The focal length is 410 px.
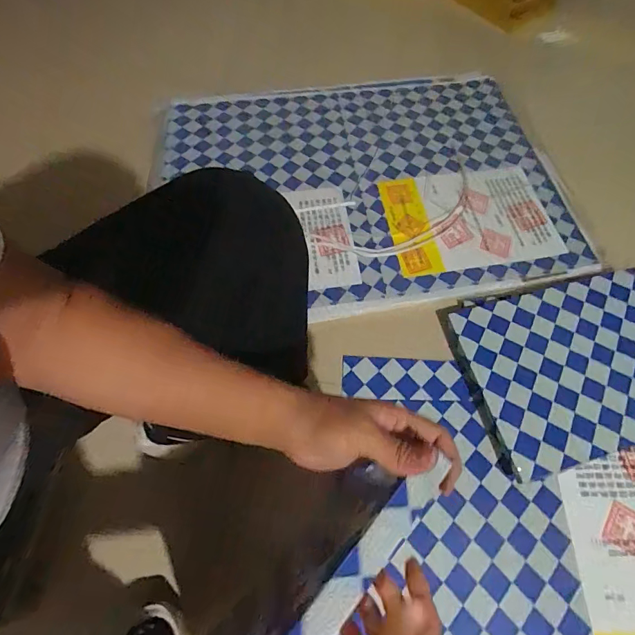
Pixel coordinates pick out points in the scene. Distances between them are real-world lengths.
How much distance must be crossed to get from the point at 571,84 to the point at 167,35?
50.75 inches

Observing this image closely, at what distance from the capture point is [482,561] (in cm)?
63.2

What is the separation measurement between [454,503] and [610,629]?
0.250 meters

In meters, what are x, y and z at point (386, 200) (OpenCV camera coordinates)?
(0.162, -0.274, 0.904)

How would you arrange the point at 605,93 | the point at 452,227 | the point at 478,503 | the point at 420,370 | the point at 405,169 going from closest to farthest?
the point at 478,503 → the point at 420,370 → the point at 452,227 → the point at 405,169 → the point at 605,93

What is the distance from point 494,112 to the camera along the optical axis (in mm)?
1015

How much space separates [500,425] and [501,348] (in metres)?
0.135

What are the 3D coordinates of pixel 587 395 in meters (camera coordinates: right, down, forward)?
(0.465, 0.131, 0.678)

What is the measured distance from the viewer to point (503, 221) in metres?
0.865

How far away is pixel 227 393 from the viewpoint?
0.334 metres

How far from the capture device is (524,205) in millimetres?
881

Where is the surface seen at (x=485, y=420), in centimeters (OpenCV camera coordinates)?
(29.6, 17.7, 71.0)

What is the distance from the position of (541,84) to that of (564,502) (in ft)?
4.437

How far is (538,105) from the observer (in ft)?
4.423

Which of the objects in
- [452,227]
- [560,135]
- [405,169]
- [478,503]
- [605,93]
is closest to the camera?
[478,503]

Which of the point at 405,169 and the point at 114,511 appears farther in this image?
the point at 405,169

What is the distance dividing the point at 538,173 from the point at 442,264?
0.371 metres

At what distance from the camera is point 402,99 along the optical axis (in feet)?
3.424

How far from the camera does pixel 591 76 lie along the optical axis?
1.176 m

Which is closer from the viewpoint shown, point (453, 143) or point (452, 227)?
point (452, 227)

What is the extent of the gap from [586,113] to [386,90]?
0.726 meters

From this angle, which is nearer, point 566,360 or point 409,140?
point 566,360

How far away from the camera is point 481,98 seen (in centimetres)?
103.4
